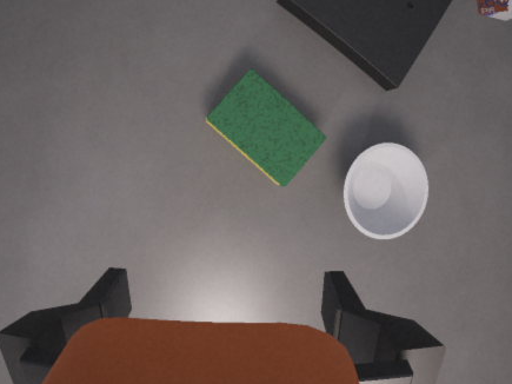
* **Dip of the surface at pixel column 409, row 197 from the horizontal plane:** 60 degrees
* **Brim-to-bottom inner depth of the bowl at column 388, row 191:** 33 mm
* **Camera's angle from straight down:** 11 degrees
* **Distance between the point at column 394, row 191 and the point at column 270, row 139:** 134 mm
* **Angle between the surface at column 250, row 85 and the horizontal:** 0 degrees
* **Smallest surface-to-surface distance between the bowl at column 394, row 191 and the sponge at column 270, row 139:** 31 mm
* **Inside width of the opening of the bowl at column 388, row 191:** 77 mm
